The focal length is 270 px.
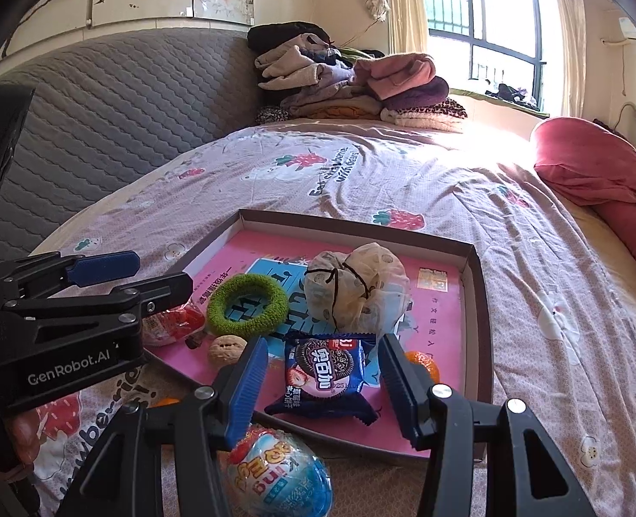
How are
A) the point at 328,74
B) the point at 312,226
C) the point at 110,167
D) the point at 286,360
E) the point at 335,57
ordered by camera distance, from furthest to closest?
the point at 335,57
the point at 328,74
the point at 110,167
the point at 312,226
the point at 286,360

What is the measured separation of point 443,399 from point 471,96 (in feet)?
9.430

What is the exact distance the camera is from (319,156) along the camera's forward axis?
1.864 ft

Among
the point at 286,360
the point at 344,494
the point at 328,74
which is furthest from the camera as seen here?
the point at 328,74

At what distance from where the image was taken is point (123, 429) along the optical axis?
0.166ft

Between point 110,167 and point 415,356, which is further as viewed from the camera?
point 110,167

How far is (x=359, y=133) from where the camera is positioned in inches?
28.73

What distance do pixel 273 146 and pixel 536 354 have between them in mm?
706

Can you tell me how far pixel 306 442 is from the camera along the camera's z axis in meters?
0.142

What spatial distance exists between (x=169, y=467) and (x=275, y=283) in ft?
0.593

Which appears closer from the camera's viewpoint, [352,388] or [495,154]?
[352,388]

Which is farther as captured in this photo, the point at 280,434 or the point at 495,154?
the point at 495,154

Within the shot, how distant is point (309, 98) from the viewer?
1.076 m

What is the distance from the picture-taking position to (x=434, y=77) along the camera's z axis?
2.740 ft

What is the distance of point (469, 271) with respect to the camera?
0.803ft

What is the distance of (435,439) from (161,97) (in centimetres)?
105.5

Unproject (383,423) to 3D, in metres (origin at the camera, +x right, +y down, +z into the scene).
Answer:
(0.043, 0.108, 0.146)

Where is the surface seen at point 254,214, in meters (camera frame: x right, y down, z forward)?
(-0.084, -0.060, 0.344)

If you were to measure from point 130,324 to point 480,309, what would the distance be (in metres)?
0.240

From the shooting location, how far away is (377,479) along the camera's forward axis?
4.59 inches

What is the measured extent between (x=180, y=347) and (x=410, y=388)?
0.670 feet

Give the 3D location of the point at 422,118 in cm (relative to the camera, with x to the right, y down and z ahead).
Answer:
(42.3, -58.4, 91.9)

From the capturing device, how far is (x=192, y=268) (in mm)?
280
